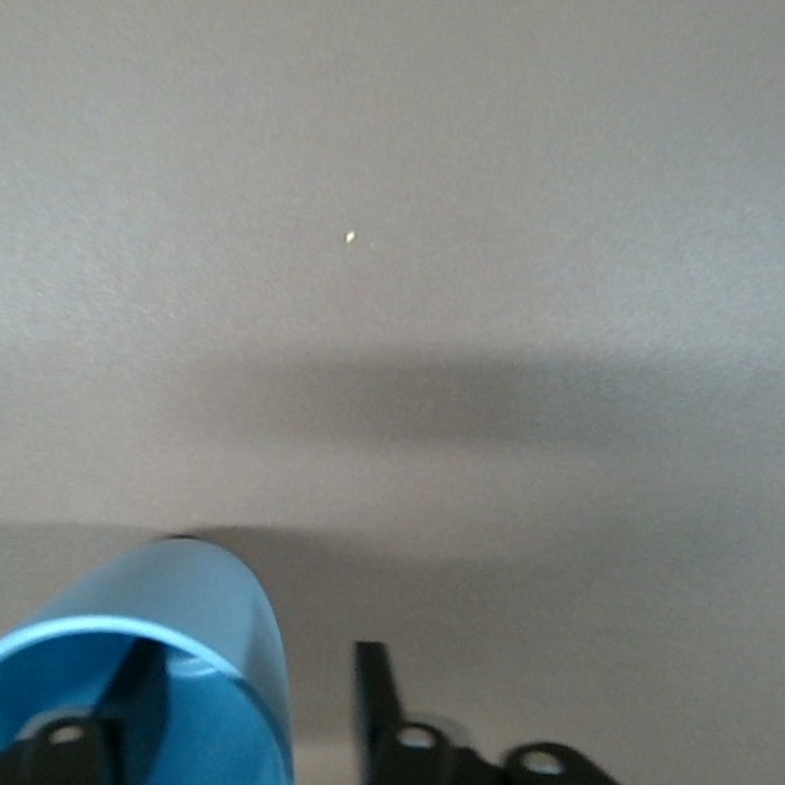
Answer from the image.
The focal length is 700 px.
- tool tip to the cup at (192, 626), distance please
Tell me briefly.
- The gap between the jaw tips and the cup at (192, 626) is about 3.3 centimeters.
